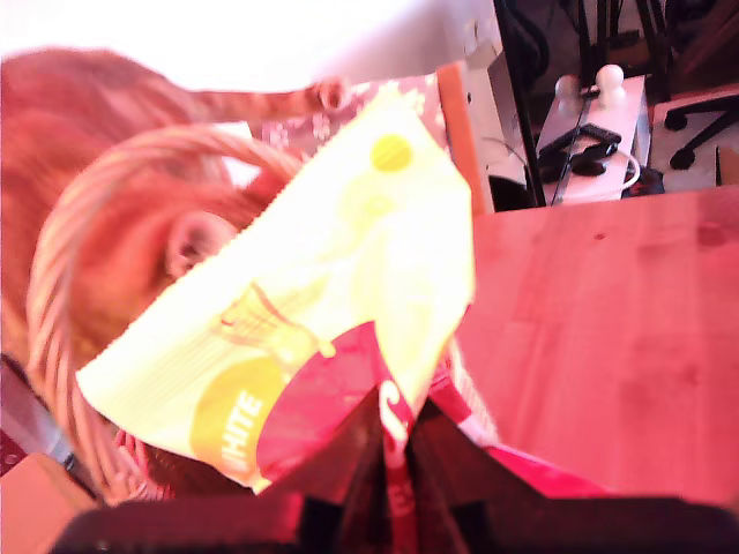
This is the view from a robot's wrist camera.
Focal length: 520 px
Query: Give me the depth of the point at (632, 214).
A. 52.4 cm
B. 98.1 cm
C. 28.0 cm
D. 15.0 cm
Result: A.
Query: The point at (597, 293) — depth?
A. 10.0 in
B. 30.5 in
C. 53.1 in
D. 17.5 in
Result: D.
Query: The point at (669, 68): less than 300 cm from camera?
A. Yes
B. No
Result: A.
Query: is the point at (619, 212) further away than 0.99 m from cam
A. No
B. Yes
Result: A.
